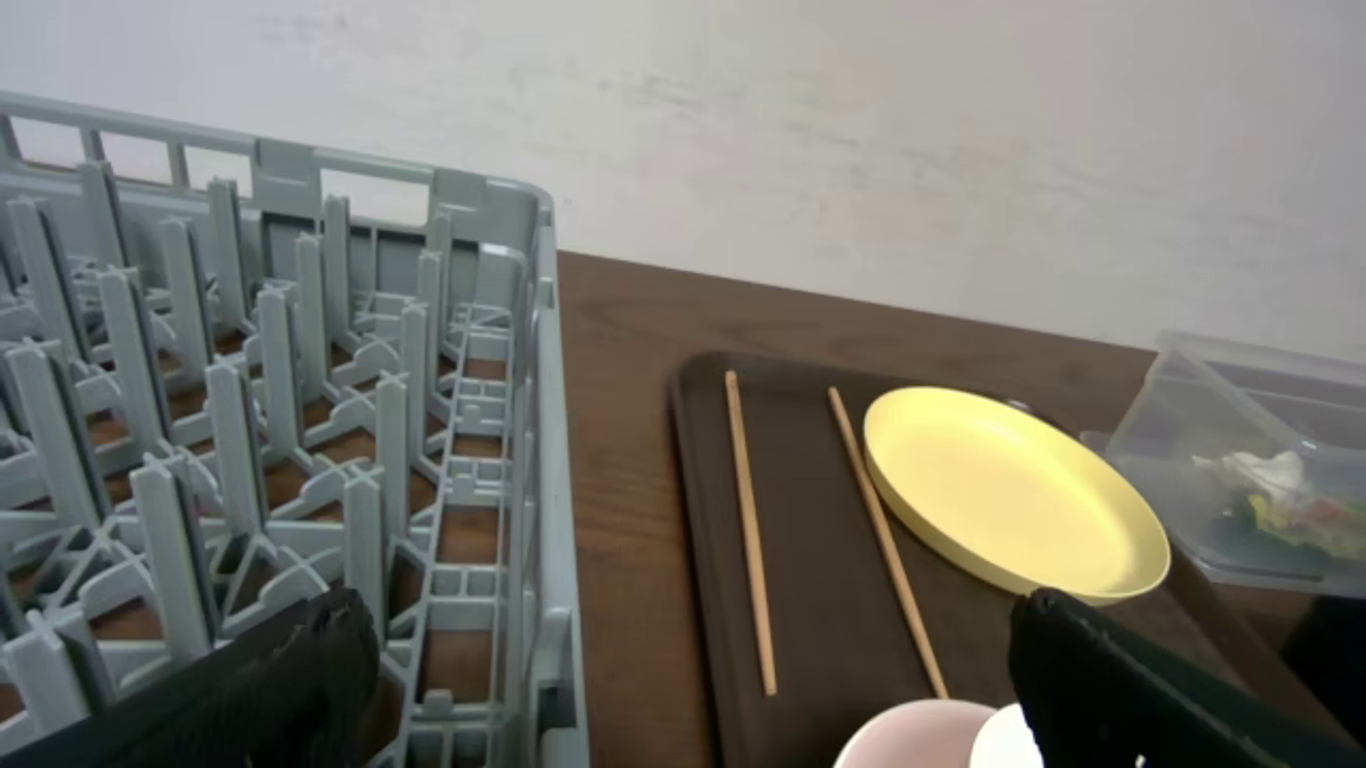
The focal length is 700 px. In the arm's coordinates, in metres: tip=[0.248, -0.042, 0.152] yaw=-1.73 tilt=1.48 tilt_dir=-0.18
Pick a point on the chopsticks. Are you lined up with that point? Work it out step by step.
Chopsticks: pixel (748, 536)
Going straight down, the gripper lands: below the image
Gap right in the image ≈ 0.069 m
Gap up in the image ≈ 0.194 m
Image right, in the arm's axes = (cos(yaw), sin(yaw)) = (cos(-1.73), sin(-1.73)) = (-0.159, -0.987)
Image up, in the arm's axes = (-sin(yaw), cos(yaw)) = (0.987, -0.159)
Move = gap right × image right + gap up × image up = 0.069 × (-0.159, -0.987) + 0.194 × (0.987, -0.159) = (0.181, -0.099) m
New position = tip + move = (0.248, -0.042) + (0.181, -0.099) = (0.429, -0.141) m
Length of the move = √(0.181² + (-0.099)²) = 0.206 m
Lined up (within 0.02 m)? 0.206 ≥ 0.02, so no
